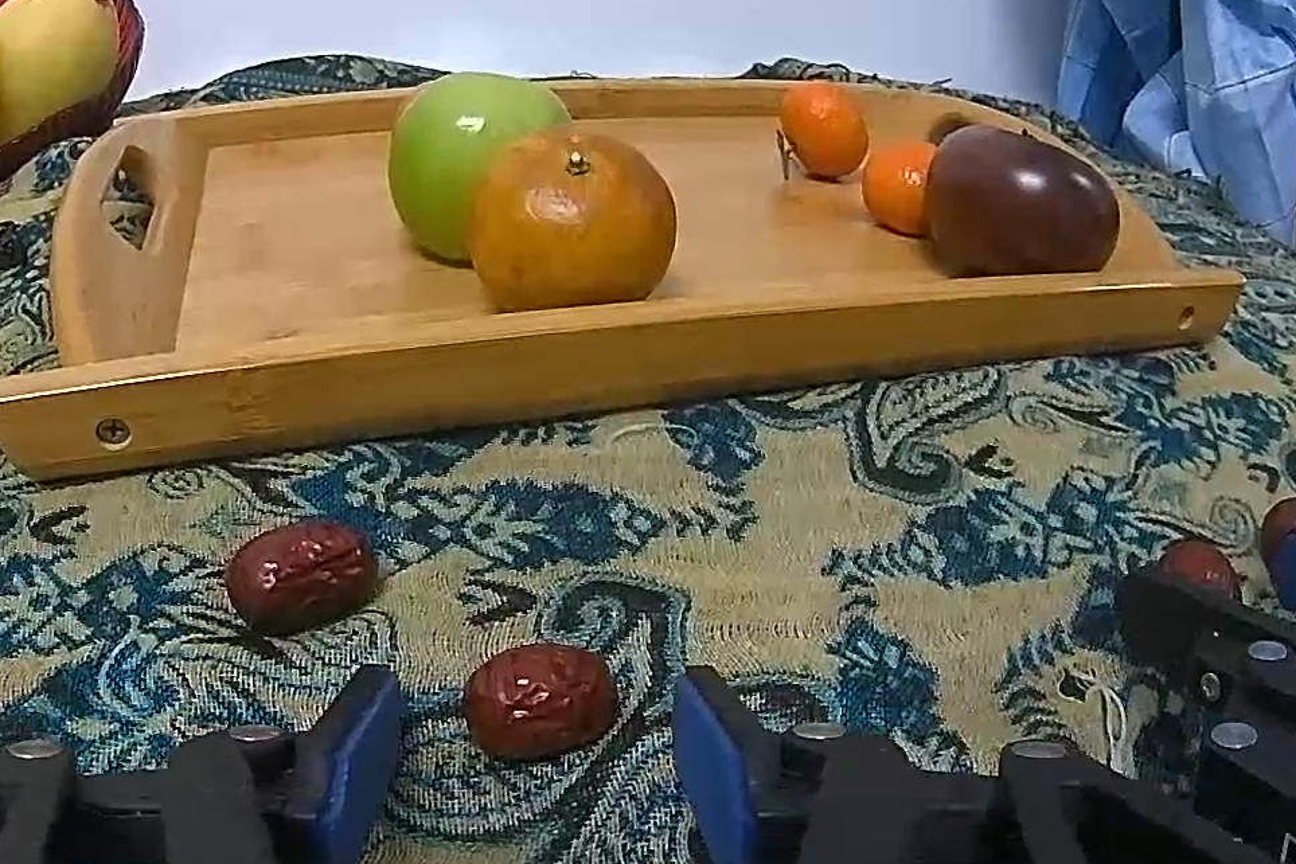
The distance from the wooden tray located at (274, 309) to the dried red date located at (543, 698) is 15.9cm.
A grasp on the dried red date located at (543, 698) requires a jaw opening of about 2.7cm.
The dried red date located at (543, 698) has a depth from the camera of 16.7cm.
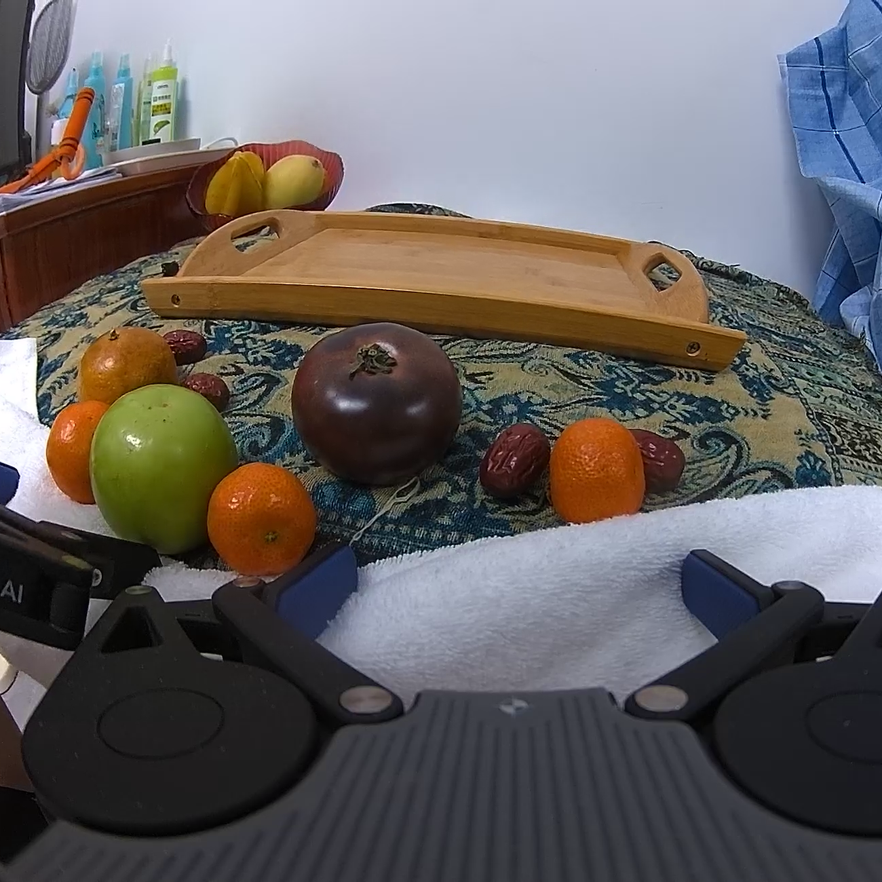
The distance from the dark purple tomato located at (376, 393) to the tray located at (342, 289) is 12.6cm.
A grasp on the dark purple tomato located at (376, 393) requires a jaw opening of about 6.4cm.
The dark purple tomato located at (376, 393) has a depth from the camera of 17.1cm.
